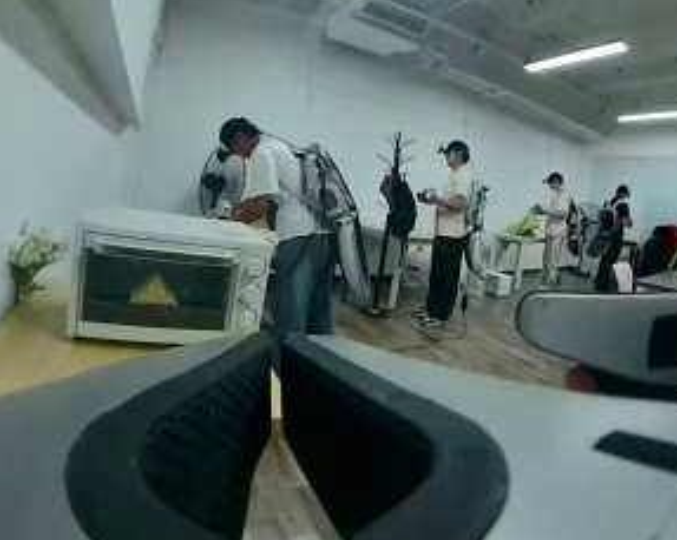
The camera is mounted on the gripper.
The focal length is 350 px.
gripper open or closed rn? It looks nearly closed, with just a narrow gap between the jaws.
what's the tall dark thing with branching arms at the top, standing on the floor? It's a coat rack with something dark hanging on it.
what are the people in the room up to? They're standing at separate tables wearing backpack gear and working with their hands, though the exact task isn't clear.
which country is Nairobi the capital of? Kenya
Please report the distance between the lens and the toaster oven at <168, 277>. [centimetres] Reply in plain English. It's 74 centimeters away.
What's the camera's distance to the spot at pixel <338, 34> (centimetres)? Reply in plain English. Close to 341 centimeters.
